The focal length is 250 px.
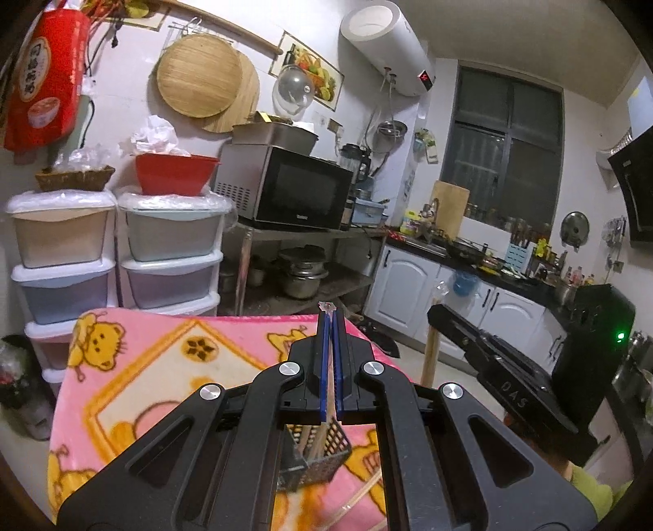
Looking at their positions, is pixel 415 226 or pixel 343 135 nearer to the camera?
pixel 343 135

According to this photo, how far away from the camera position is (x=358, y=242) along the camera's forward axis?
1860 millimetres

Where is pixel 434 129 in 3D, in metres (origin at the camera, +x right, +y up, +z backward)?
(0.982, 1.187, -1.918)

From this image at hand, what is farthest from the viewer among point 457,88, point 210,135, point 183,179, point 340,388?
point 457,88

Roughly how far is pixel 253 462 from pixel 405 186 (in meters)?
2.193

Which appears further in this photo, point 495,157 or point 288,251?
point 495,157

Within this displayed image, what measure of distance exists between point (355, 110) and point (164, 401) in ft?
6.142

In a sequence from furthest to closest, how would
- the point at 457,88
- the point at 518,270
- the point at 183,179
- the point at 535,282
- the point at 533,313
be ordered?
the point at 457,88, the point at 518,270, the point at 535,282, the point at 533,313, the point at 183,179

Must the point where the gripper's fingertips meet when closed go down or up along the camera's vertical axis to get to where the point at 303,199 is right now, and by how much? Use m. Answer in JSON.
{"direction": "up", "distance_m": 0.254}

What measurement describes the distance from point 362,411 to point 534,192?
97.77 inches

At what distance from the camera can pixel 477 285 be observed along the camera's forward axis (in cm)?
139.7

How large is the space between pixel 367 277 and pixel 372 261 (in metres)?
0.128

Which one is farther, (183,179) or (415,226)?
(415,226)

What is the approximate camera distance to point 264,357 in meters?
0.543

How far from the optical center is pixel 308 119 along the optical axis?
1.278 metres

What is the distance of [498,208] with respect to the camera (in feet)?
5.974

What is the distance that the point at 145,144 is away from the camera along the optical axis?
477 millimetres

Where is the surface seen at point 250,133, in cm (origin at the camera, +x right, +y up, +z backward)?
(-28.1, 47.1, -82.4)

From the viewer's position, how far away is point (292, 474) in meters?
0.223

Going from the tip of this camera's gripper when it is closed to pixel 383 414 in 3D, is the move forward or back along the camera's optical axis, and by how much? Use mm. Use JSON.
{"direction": "back", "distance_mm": 64}

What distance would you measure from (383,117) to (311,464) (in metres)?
2.187

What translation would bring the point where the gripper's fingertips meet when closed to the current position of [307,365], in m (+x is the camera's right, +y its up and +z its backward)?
(-0.006, -0.003, 0.045)

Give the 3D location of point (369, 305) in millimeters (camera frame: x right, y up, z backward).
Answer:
(326, -342, -1870)

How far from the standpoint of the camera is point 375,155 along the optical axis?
189.3cm

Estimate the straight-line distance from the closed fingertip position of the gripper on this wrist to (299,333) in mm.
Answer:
583

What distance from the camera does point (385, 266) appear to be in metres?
1.761

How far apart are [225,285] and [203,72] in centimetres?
90.5
